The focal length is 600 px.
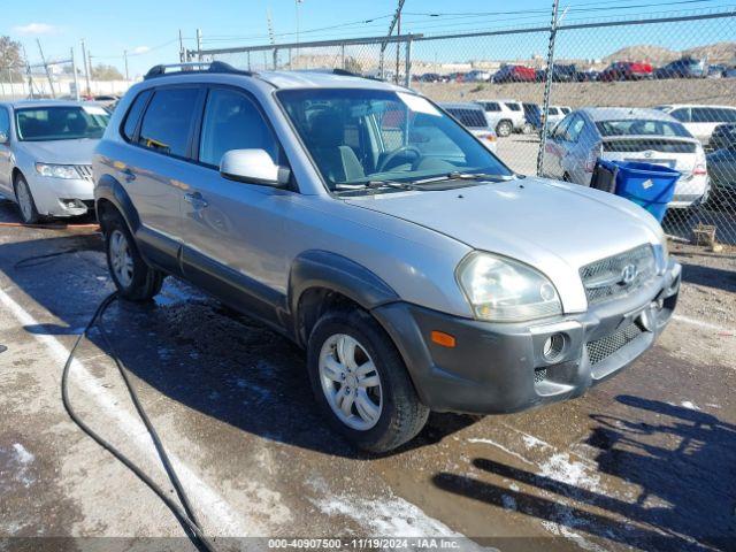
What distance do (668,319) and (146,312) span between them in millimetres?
4052

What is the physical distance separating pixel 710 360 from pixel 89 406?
428 centimetres

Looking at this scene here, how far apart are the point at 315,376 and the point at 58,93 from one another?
130ft

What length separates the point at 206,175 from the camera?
12.9 feet

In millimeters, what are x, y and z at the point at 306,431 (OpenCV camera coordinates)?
(-348, 881, 3363)

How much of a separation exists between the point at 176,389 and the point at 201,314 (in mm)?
1352

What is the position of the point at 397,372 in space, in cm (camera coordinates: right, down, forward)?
(14, 46, 283)

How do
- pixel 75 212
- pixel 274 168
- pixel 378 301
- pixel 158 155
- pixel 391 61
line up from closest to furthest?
pixel 378 301
pixel 274 168
pixel 158 155
pixel 75 212
pixel 391 61

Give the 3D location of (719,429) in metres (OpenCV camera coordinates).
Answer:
(2.03, 0.89, 3.44)

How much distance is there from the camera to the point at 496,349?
8.27 feet

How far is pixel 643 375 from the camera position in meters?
4.09

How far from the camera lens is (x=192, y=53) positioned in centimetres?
1341

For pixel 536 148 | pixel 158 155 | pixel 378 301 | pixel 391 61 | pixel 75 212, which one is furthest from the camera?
pixel 536 148

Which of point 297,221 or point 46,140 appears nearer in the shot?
point 297,221

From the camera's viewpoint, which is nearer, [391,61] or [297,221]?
[297,221]

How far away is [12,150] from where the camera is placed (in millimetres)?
8211

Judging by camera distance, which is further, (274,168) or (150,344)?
(150,344)

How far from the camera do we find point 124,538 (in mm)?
2588

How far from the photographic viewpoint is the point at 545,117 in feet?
25.9

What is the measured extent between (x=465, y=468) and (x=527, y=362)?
818 millimetres

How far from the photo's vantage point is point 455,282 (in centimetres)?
255

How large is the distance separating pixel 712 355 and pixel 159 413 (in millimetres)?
3929

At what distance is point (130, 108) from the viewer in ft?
16.8
